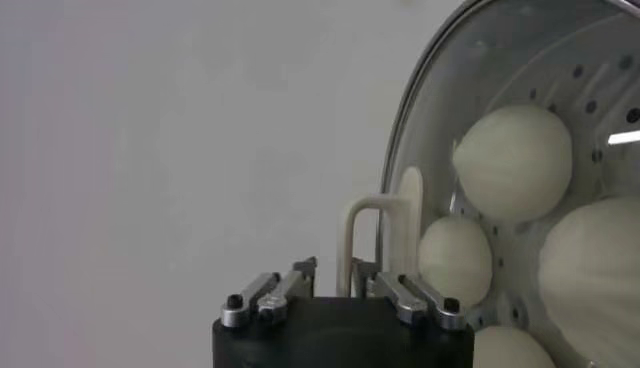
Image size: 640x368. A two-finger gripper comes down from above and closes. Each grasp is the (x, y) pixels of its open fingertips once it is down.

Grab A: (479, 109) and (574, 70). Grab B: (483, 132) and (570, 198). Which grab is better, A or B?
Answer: B

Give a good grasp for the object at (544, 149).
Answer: [[522, 233], [531, 94]]

